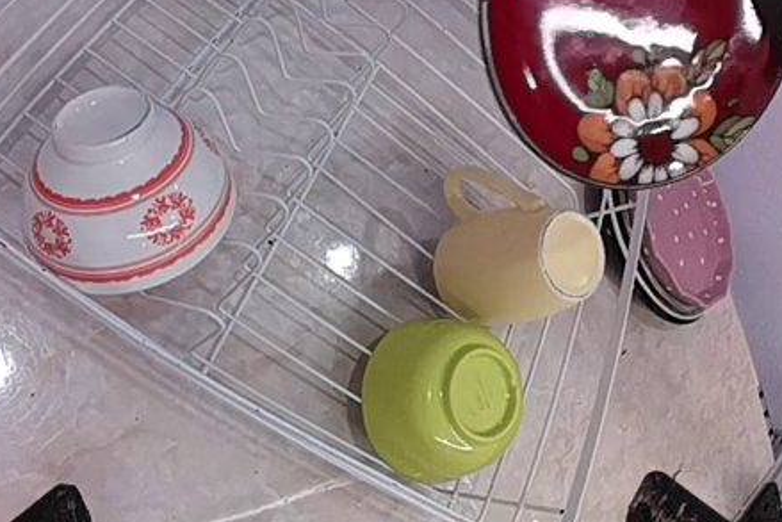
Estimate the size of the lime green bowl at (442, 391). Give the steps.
True span ≈ 9.7 cm
Edge pixels: (442, 321), (442, 480)
Span in pixels = 480 − 321 = 159 px
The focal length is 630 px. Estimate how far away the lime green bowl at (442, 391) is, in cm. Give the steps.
Distance from the camera = focal length × true span / span in pixels = 630 × 9.7 / 159 = 38.4 cm
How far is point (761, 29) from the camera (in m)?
0.229
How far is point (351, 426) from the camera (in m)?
0.396
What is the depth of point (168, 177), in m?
0.269
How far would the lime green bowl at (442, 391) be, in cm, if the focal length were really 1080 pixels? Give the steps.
Distance from the camera = focal length × true span / span in pixels = 1080 × 9.7 / 159 = 65.9 cm
